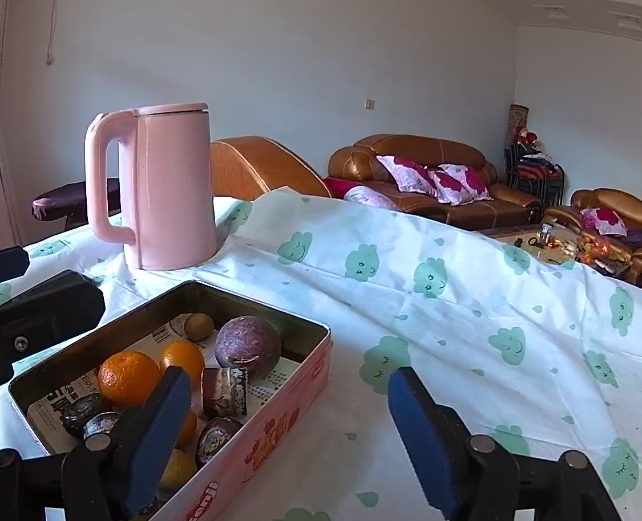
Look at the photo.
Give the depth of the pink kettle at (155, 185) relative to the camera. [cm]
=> 38.9
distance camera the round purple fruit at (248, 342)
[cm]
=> 23.7
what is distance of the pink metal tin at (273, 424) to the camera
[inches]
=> 7.4
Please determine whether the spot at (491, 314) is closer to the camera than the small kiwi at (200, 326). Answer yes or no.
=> no
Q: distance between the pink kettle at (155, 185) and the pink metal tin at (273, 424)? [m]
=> 0.327
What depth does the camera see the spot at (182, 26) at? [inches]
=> 73.5
